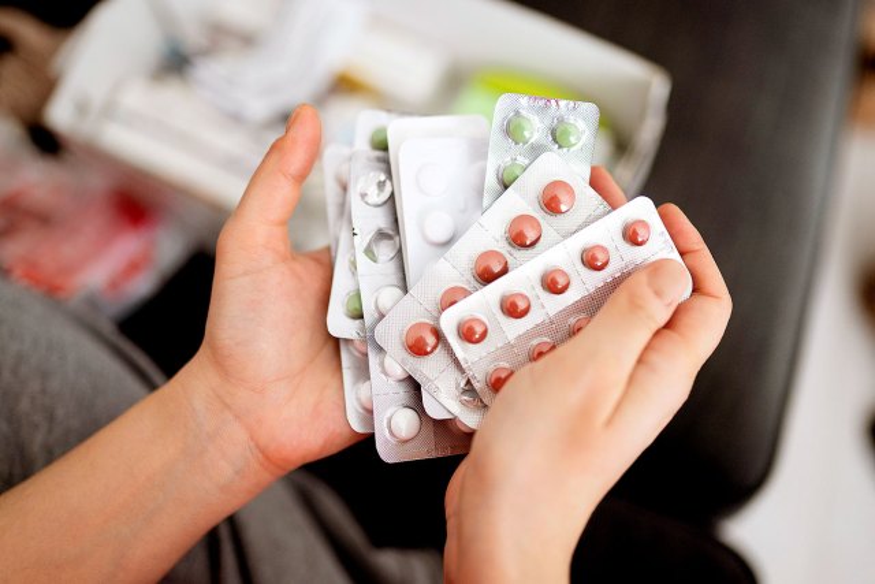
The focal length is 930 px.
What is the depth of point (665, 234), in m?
0.294
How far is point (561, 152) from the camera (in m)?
0.314
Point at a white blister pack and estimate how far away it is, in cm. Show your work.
Pixel: (376, 304)
Endpoints: (360, 151), (414, 457)
Size in the image = sqrt((414 - 360)^2 + (457 - 151)^2) = 311 px
Actual size: about 10.5 cm
Depth = focal length * actual size / size in the image = 930 * 10.5 / 311 = 31.4 cm
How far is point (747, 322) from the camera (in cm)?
41.5
